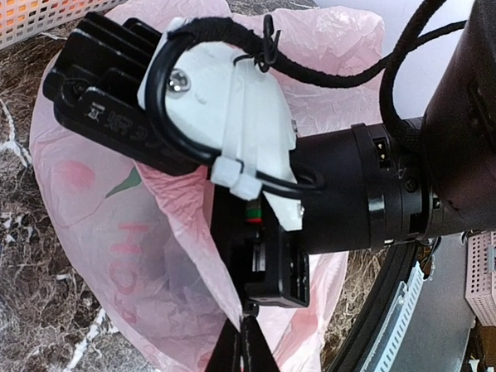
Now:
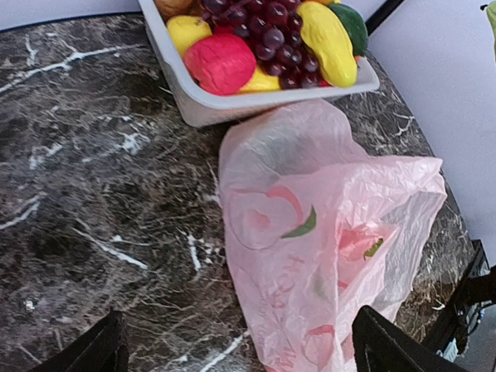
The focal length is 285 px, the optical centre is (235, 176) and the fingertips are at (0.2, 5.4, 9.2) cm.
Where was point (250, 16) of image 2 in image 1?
out of view
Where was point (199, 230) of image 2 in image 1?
out of view
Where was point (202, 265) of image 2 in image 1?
[2, 247]
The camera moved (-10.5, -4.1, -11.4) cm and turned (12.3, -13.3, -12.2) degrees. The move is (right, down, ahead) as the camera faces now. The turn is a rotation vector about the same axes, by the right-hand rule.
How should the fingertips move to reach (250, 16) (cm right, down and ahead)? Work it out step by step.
In image 1: out of view, so can't triangulate
Estimated depth: about 23.1 cm
Right of the camera: about 1.4 cm
Down from the camera: about -14.6 cm
Offset = (right, down, depth) - fingertips = (1.4, -14.6, 23.1) - (0.2, 5.4, 9.2) = (1.2, -20.0, 13.9) cm
Between the fingers? no
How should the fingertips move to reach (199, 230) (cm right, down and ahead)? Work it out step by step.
In image 1: out of view, so can't triangulate
Estimated depth: about 30.5 cm
Right of the camera = (x - centre x) * depth / focal length = (199 - 235) * 30.5 / 285 = -3.9 cm
Down from the camera = (y - centre y) * depth / focal length = (230 - 176) * 30.5 / 285 = 5.8 cm
Offset = (right, down, depth) - fingertips = (-3.9, 5.8, 30.5) - (0.2, 5.4, 9.2) = (-4.1, 0.4, 21.3) cm
Between the fingers? no
